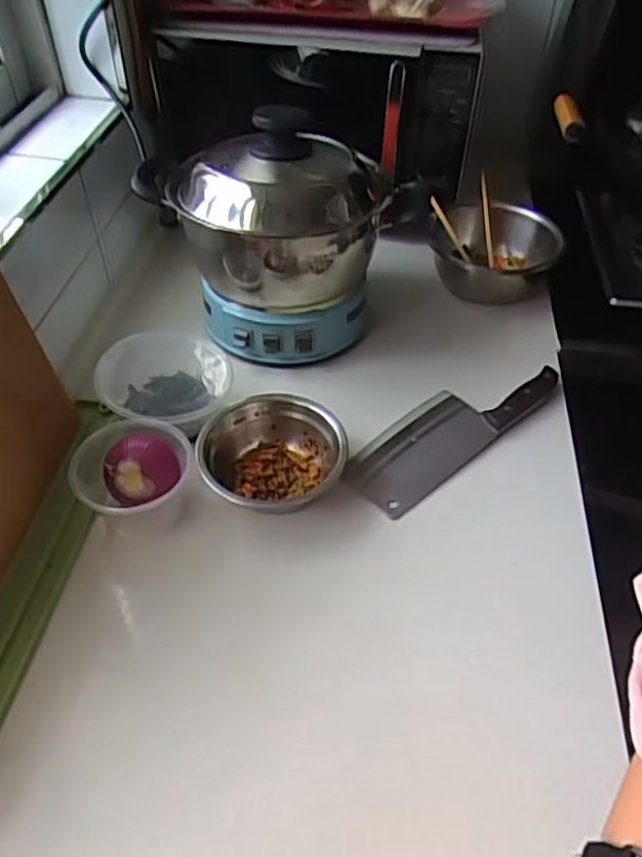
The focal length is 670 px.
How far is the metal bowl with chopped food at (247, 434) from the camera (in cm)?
69.5
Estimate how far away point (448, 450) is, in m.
0.750
